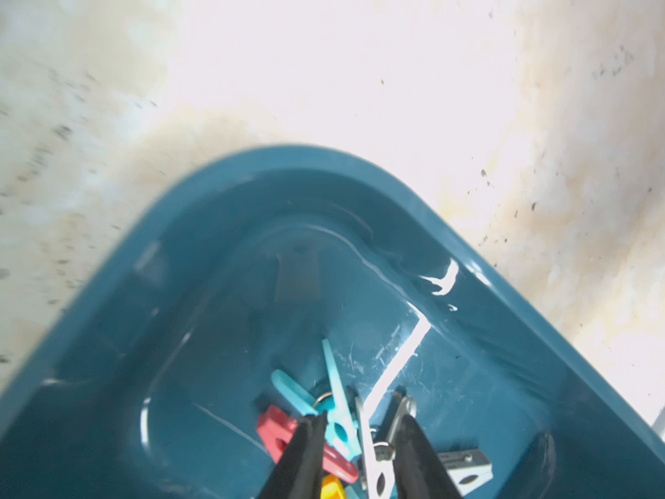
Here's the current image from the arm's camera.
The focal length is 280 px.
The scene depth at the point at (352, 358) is 140 mm.
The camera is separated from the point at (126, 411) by 124 mm.
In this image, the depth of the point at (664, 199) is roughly 162 mm.
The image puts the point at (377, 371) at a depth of 142 mm.
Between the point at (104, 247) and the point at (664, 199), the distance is 305 mm.
